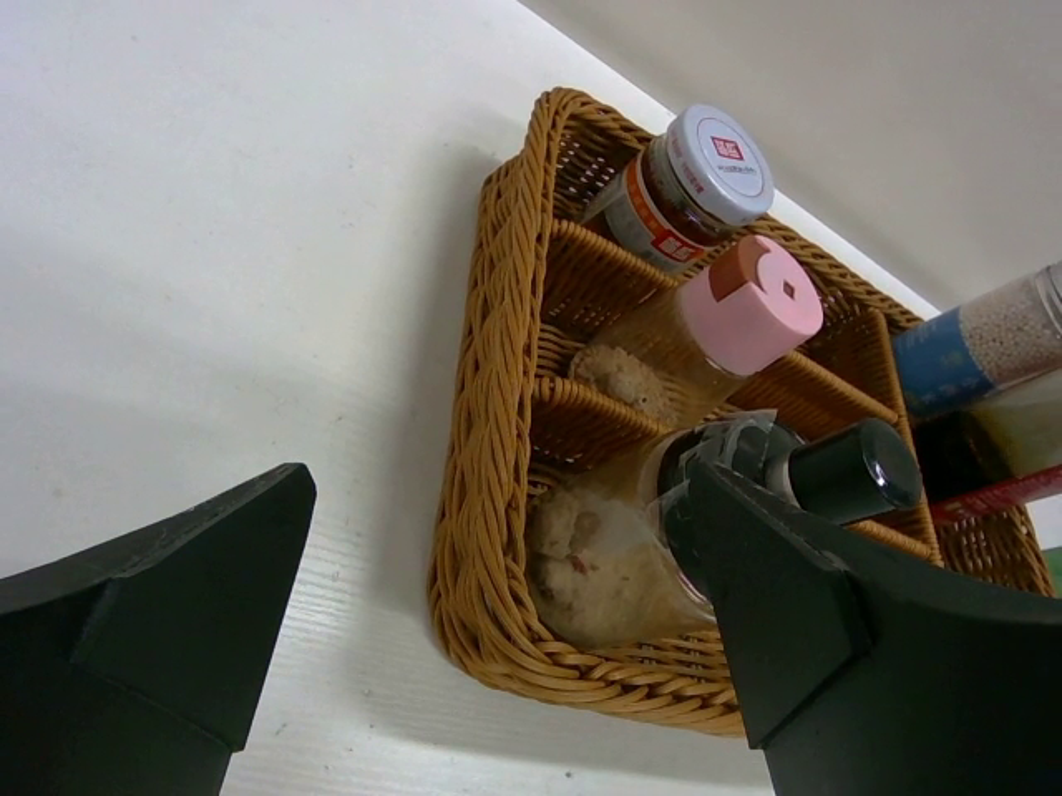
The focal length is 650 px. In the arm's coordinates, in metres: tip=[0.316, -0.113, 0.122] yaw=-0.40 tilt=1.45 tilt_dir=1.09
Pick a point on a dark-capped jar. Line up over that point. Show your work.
Dark-capped jar: pixel (830, 473)
Where the gripper would land: (335, 589)
Offset right in the image ≈ 0.077 m
Offset up in the image ≈ 0.006 m
Image right, in the arm's axes = (cos(yaw), sin(yaw)) = (cos(-0.40), sin(-0.40)) = (0.921, -0.389)
Image up, in the arm's axes = (-sin(yaw), cos(yaw)) = (0.389, 0.921)
Move = offset right × image right + offset up × image up = 0.077 × (0.921, -0.389) + 0.006 × (0.389, 0.921) = (0.073, -0.024) m
Goal = tip + move = (0.316, -0.113) + (0.073, -0.024) = (0.389, -0.137) m
Distance to move = √(0.073² + (-0.024)²) = 0.077 m
Already lined up (within 0.02 m)? 0.077 ≥ 0.02, so no
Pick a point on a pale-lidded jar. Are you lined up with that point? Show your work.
Pale-lidded jar: pixel (706, 166)
Where the gripper would land: (335, 589)
Offset right in the image ≈ 0.103 m
Offset up in the image ≈ 0.176 m
Image right, in the arm's axes = (cos(yaw), sin(yaw)) = (cos(-0.40), sin(-0.40)) = (0.921, -0.389)
Image up, in the arm's axes = (-sin(yaw), cos(yaw)) = (0.389, 0.921)
Move = offset right × image right + offset up × image up = 0.103 × (0.921, -0.389) + 0.176 × (0.389, 0.921) = (0.163, 0.122) m
Goal = tip + move = (0.316, -0.113) + (0.163, 0.122) = (0.479, 0.009) m
Distance to move = √(0.163² + 0.122²) = 0.204 m
Lined up (within 0.02 m)? 0.204 ≥ 0.02, so no
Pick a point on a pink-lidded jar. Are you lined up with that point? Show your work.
Pink-lidded jar: pixel (755, 305)
Where the gripper would land: (335, 589)
Offset right in the image ≈ 0.104 m
Offset up in the image ≈ 0.092 m
Image right, in the arm's axes = (cos(yaw), sin(yaw)) = (cos(-0.40), sin(-0.40)) = (0.921, -0.389)
Image up, in the arm's axes = (-sin(yaw), cos(yaw)) = (0.389, 0.921)
Move = offset right × image right + offset up × image up = 0.104 × (0.921, -0.389) + 0.092 × (0.389, 0.921) = (0.132, 0.044) m
Goal = tip + move = (0.316, -0.113) + (0.132, 0.044) = (0.448, -0.069) m
Distance to move = √(0.132² + 0.044²) = 0.139 m
Lined up (within 0.02 m)? 0.139 ≥ 0.02, so no
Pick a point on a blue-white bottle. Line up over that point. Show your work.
Blue-white bottle: pixel (971, 355)
Where the gripper would land: (335, 589)
Offset right in the image ≈ 0.327 m
Offset up in the image ≈ 0.162 m
Image right, in the arm's axes = (cos(yaw), sin(yaw)) = (cos(-0.40), sin(-0.40)) = (0.921, -0.389)
Image up, in the arm's axes = (-sin(yaw), cos(yaw)) = (0.389, 0.921)
Move = offset right × image right + offset up × image up = 0.327 × (0.921, -0.389) + 0.162 × (0.389, 0.921) = (0.364, 0.022) m
Goal = tip + move = (0.316, -0.113) + (0.364, 0.022) = (0.680, -0.091) m
Distance to move = √(0.364² + 0.022²) = 0.365 m
Already lined up (within 0.02 m)? 0.365 ≥ 0.02, so no
